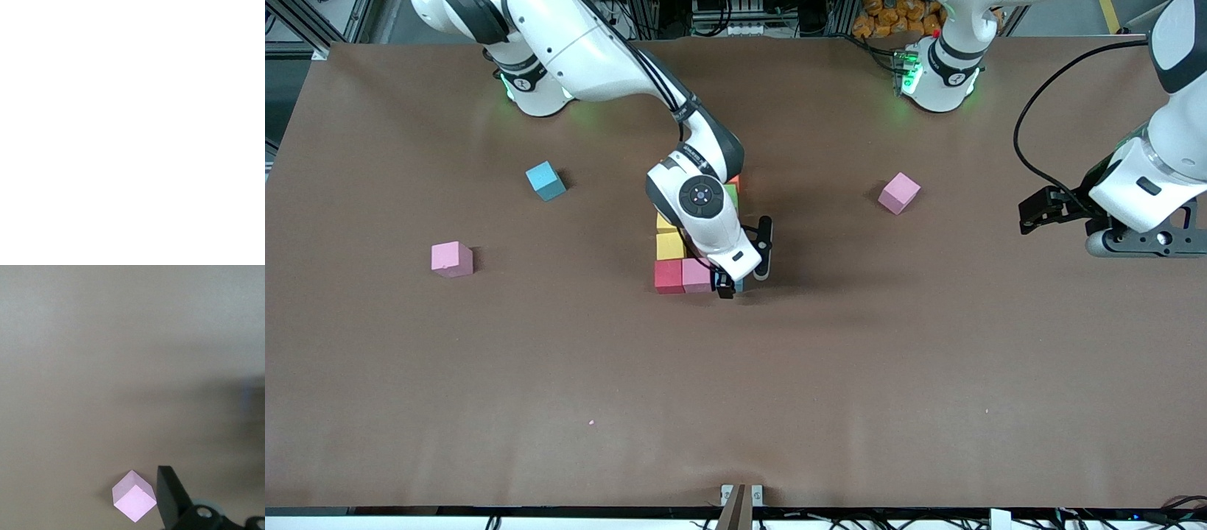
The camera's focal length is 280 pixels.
- As seen by the hand camera, should the hand move up or down to line up on the loose pink block located at column 133, row 496?
- Down
- Which side of the fingers is the loose pink block located at column 133, row 496 on, and how far over? Roughly is fine. Say it as you would aloud.
- Right nine centimetres
- how far in front of the tool tip is the loose pink block located at column 133, row 496, along the approach
Roughly is fine. Say it as you would aloud.
- Thirty-six centimetres
